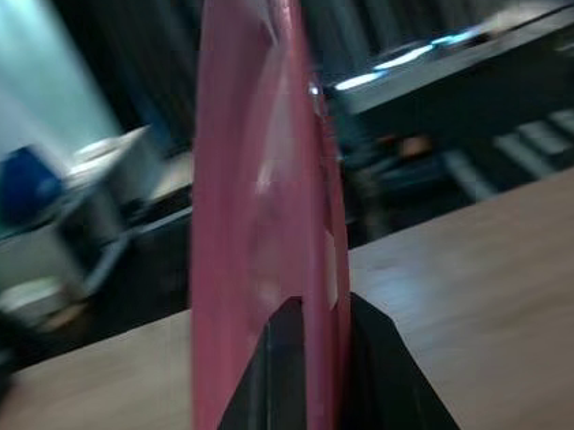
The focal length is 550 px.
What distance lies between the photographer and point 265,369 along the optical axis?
0.249 ft

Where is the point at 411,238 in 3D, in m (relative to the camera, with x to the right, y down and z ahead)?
(0.100, 0.019, 0.452)

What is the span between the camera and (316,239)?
0.239ft

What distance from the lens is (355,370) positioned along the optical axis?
0.079 m

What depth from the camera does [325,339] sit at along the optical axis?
0.072 metres

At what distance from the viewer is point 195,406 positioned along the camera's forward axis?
20.8 centimetres

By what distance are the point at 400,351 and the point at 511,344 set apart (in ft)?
0.809

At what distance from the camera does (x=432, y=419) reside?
0.073 m

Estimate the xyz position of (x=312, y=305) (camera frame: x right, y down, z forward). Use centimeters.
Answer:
(0.3, 1.2, 7.2)

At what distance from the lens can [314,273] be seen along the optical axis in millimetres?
72

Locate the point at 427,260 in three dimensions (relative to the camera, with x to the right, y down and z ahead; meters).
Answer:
(0.103, 0.034, 0.412)

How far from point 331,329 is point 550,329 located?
265 mm

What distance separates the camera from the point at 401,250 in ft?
1.449

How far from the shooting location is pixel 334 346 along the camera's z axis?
0.247ft
